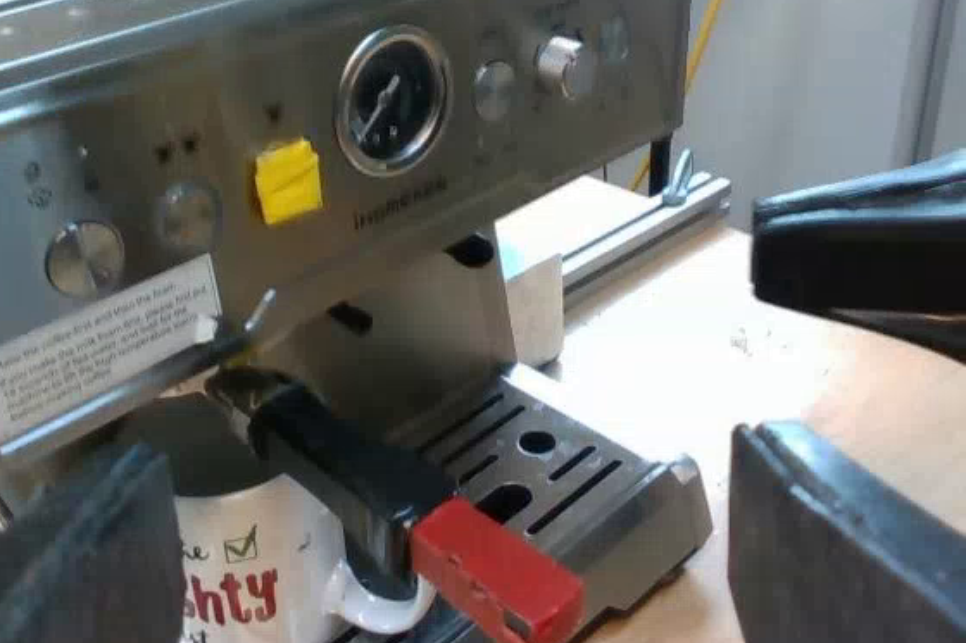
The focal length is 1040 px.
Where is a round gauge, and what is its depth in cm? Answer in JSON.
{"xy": [392, 95], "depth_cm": 31.6}
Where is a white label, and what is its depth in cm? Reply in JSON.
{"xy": [56, 368], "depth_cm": 26.5}
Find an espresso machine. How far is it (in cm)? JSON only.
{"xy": [181, 143], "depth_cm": 26.9}
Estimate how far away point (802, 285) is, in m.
0.247
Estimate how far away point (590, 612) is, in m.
0.463
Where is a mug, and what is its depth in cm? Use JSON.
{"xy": [273, 586], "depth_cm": 38.9}
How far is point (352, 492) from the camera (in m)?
0.294
